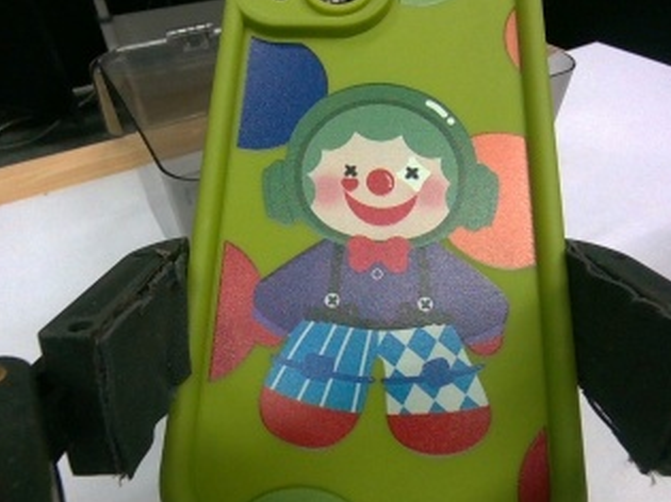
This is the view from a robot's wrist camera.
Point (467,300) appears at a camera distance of 8.7 centimeters.
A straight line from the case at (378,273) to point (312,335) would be 1.7 centimeters long.
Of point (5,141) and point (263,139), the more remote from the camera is point (5,141).
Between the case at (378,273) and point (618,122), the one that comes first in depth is the case at (378,273).
